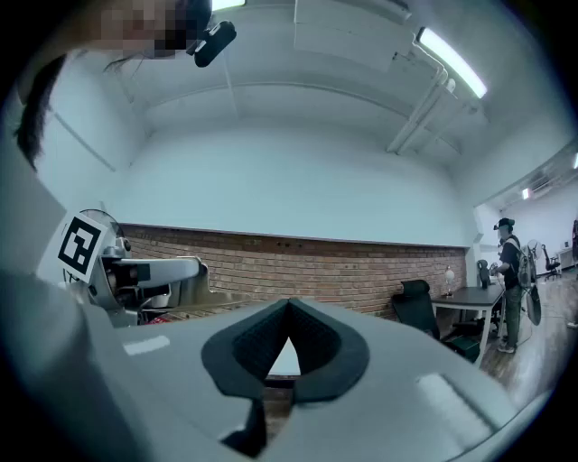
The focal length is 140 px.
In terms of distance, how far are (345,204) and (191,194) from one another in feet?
5.11

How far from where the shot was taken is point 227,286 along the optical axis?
3.648 ft

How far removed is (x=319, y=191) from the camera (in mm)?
1278

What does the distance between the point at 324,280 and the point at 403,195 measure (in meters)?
1.39

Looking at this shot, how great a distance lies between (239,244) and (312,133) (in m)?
1.61

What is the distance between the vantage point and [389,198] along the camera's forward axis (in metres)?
1.31

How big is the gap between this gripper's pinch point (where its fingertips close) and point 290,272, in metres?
1.12

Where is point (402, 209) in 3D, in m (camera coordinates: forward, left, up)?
(1.282, -1.309, 0.229)

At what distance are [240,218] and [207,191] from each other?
49.0cm

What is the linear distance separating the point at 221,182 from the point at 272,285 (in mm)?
1107

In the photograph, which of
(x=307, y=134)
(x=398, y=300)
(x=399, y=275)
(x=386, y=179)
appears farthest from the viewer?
(x=307, y=134)

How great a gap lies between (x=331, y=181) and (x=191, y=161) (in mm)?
1654

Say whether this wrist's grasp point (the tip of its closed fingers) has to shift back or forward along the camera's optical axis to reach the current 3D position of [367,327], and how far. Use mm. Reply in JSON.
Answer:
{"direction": "back", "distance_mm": 48}

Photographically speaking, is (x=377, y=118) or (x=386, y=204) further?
(x=377, y=118)

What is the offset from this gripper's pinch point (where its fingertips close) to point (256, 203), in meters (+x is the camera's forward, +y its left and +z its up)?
(1.103, 0.277, 0.293)

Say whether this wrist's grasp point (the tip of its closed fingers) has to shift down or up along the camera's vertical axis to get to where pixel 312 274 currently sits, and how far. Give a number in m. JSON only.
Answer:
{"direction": "down", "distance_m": 0.349}

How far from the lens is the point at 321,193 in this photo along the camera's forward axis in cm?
127.1

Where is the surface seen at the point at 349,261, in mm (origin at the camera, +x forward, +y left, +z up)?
(1224, -589, -300)

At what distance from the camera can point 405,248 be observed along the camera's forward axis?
4.218 feet

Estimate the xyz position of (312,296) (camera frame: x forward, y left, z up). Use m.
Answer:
(1.122, -0.216, -0.586)

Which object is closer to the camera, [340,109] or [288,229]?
[288,229]

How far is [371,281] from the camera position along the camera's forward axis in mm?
1172

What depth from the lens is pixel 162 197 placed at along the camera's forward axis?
119.8 centimetres

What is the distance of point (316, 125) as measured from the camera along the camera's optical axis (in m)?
1.61

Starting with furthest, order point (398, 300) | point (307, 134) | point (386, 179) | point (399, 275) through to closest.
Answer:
point (307, 134)
point (386, 179)
point (399, 275)
point (398, 300)

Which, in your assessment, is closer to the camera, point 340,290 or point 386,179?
point 340,290

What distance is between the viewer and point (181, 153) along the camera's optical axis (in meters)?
1.39
